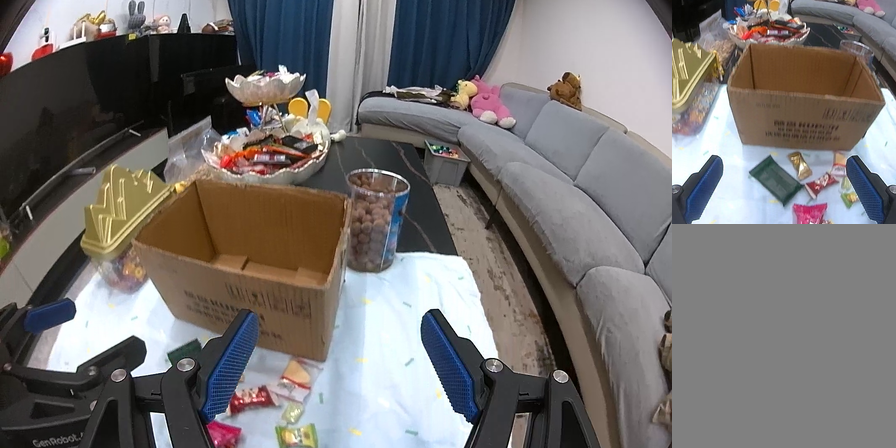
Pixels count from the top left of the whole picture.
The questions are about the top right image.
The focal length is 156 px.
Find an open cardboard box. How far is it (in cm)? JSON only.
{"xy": [806, 103], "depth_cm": 20.5}
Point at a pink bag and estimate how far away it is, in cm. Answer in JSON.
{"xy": [809, 222], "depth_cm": 19.6}
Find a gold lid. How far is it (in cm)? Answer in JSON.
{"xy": [682, 82], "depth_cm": 25.9}
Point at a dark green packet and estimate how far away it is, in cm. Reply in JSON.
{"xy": [775, 179], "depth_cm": 25.9}
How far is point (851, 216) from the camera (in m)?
0.218
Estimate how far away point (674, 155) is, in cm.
27.6
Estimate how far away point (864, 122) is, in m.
0.228
